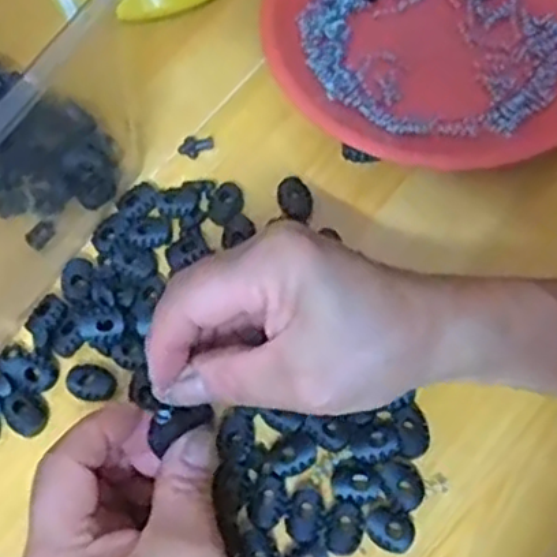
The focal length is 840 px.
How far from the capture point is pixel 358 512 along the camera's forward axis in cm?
37.2

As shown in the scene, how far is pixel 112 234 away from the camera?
0.43m

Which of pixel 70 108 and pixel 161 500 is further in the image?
pixel 70 108

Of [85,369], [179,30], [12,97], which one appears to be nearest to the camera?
[12,97]

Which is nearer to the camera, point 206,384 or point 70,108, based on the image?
point 206,384

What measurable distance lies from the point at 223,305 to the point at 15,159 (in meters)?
0.20

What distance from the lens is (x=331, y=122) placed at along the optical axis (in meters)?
0.43

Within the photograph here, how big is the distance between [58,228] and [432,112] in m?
0.21

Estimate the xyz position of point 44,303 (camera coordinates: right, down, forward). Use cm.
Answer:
(-11.5, 1.2, 42.0)

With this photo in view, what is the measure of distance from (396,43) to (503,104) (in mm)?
72

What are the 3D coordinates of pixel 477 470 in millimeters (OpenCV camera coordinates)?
(90, 86, 379)

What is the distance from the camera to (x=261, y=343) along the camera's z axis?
0.31 metres

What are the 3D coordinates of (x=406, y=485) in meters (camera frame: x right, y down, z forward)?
(0.057, 0.092, 0.375)

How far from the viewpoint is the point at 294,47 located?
456 mm

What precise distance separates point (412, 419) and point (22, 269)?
0.21m

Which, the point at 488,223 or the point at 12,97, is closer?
the point at 12,97

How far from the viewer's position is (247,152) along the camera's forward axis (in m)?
0.46

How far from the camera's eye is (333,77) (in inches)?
18.05

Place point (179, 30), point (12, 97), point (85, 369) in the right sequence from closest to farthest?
point (12, 97) < point (85, 369) < point (179, 30)

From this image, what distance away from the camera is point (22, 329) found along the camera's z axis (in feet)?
1.37

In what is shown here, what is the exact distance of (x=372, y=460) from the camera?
0.38 m

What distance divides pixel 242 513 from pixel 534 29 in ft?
1.01
